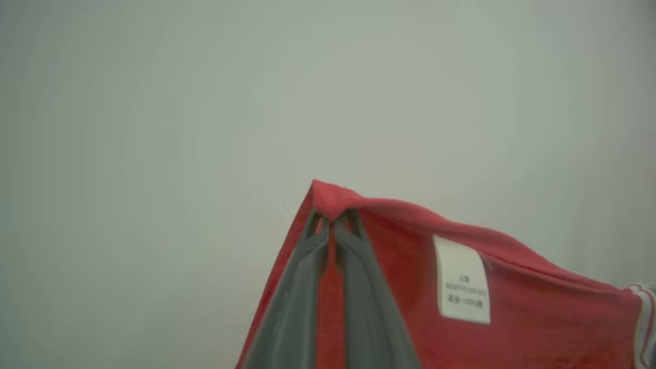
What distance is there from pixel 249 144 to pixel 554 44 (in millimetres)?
703

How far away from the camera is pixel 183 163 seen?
14.34 inches

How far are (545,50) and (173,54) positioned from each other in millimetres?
736

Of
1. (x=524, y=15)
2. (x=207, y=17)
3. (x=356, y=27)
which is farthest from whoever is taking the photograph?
(x=524, y=15)

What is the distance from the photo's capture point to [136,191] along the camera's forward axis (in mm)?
332

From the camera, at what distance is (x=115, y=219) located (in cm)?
31.6

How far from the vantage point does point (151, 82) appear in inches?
13.51

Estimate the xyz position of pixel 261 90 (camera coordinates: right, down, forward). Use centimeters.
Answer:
(-10.8, -17.1, 39.7)

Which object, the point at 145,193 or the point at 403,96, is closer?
the point at 145,193

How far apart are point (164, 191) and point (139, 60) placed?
18.7 centimetres

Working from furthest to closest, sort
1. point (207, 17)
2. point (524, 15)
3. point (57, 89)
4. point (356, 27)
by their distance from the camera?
point (524, 15)
point (356, 27)
point (207, 17)
point (57, 89)

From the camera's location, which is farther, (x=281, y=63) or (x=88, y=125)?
(x=281, y=63)

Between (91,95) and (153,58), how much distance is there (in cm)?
9.4

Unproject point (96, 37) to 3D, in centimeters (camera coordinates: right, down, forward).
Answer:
(-30.8, -21.1, 30.7)

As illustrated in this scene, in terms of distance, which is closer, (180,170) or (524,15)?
(180,170)

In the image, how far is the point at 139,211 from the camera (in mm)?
333

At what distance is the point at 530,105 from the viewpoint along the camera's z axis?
0.54m

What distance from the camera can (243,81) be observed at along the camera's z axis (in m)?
0.39

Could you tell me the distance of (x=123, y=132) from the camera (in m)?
0.33

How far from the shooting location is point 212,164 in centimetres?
38.0

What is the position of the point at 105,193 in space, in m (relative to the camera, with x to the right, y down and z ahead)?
(-0.287, -0.004, 0.309)

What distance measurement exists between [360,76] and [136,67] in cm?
34.5

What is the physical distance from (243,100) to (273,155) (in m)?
0.10
